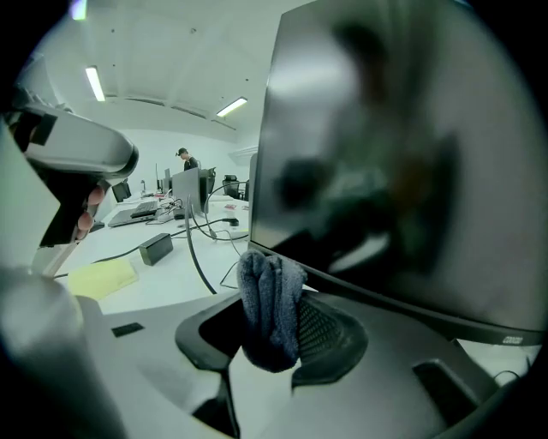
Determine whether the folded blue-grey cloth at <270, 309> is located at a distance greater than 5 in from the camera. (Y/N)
N.
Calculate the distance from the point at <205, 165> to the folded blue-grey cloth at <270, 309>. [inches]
197.7
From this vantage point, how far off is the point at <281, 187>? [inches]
4.1
